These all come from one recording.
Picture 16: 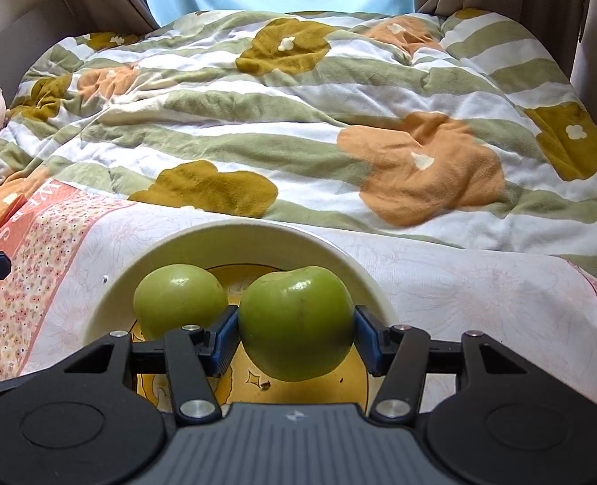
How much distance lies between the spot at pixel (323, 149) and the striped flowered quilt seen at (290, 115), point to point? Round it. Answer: 14 cm
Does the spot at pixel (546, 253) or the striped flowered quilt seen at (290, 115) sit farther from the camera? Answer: The striped flowered quilt seen at (290, 115)
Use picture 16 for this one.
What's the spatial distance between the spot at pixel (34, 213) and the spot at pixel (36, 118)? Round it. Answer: 74 cm
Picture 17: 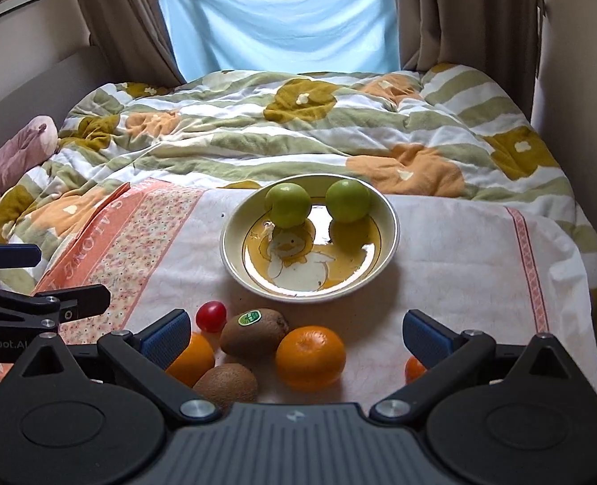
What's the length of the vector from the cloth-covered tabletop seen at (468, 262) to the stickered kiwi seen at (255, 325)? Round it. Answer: 24 cm
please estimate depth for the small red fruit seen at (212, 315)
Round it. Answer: 32 cm
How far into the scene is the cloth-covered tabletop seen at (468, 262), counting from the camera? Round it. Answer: 34 cm
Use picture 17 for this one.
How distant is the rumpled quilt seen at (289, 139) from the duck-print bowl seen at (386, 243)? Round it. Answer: 63 cm
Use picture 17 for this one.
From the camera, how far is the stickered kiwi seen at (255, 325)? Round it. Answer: 28 cm
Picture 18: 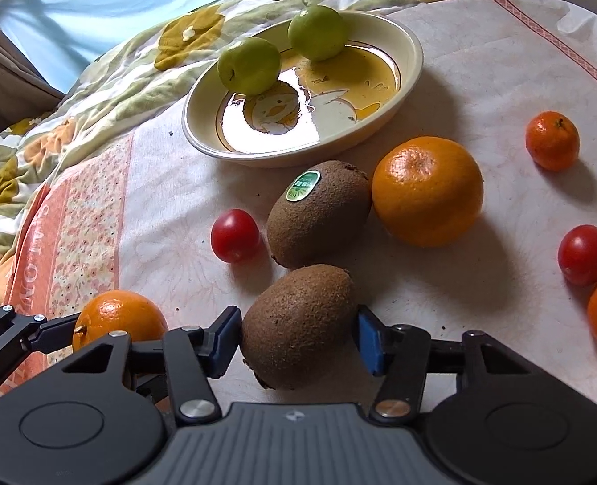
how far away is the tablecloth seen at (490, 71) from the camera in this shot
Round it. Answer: 22 cm
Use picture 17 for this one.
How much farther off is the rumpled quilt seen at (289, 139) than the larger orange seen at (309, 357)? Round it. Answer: 65 cm
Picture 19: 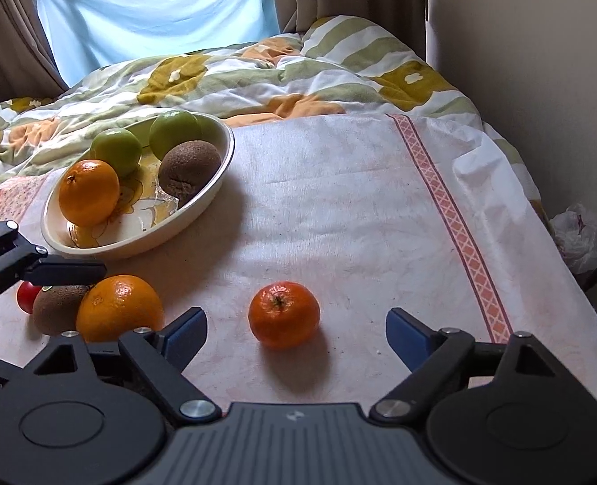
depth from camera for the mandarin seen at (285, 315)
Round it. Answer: 17 cm
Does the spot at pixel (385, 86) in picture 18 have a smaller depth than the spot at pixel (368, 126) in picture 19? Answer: Yes
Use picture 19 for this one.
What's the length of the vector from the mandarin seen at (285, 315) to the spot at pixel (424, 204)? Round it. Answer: 15 cm
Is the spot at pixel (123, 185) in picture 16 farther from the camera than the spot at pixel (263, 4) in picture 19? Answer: No
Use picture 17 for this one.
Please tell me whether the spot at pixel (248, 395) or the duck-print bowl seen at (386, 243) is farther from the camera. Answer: The duck-print bowl seen at (386, 243)
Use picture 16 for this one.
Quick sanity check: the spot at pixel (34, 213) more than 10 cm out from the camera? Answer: Yes
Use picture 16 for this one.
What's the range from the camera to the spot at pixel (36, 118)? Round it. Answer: 74 cm
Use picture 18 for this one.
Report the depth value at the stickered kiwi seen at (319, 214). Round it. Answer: 16 cm
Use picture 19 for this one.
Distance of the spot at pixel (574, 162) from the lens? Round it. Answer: 54 cm
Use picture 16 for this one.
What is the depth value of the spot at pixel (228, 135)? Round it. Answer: 60 cm
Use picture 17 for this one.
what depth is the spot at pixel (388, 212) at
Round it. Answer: 37 cm
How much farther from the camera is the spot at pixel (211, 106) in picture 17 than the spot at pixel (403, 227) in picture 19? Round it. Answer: 88 cm
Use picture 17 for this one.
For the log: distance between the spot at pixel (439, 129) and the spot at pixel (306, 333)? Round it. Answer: 75 cm
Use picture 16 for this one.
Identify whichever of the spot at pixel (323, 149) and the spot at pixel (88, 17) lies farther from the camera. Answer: The spot at pixel (88, 17)
